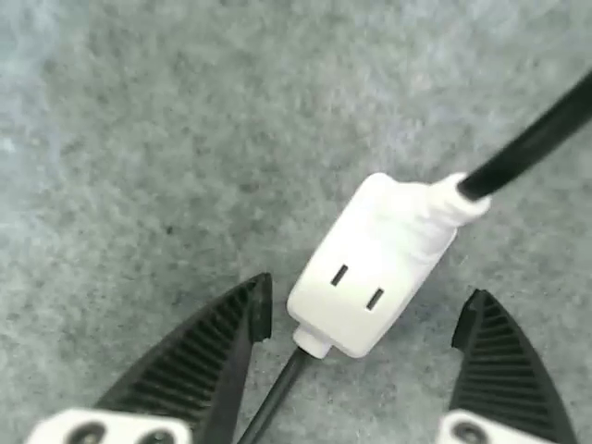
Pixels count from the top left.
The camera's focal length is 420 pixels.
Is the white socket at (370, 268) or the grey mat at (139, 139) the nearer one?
The white socket
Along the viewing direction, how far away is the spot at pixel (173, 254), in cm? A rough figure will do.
Approximately 14 centimeters
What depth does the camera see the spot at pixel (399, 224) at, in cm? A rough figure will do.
Approximately 11 centimeters
